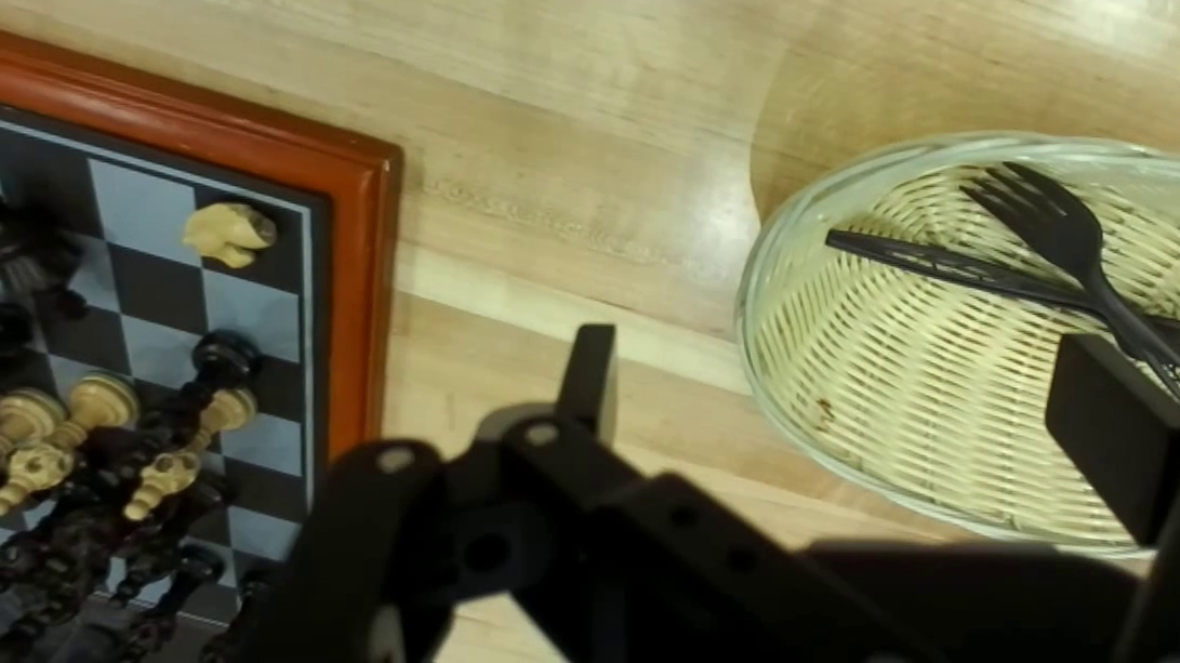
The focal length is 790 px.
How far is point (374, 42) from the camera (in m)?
0.281
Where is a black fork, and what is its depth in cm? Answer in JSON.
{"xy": [1065, 230], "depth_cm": 28.0}
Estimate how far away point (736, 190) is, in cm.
29.8
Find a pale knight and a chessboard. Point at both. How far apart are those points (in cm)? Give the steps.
Pale knight: at (228, 234), depth ≈ 30.3 cm
Chessboard: at (360, 318), depth ≈ 33.5 cm
Difference across the image ≈ 5.0 cm
Depth difference = 33.5 - 30.3 = 3.2 cm
Straight-line distance = √(difference across the image² + depth difference²) = √(5.0² + 3.2²) = 5.9 cm
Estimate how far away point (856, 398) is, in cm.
31.3
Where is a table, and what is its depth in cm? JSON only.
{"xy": [519, 155], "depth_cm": 30.0}
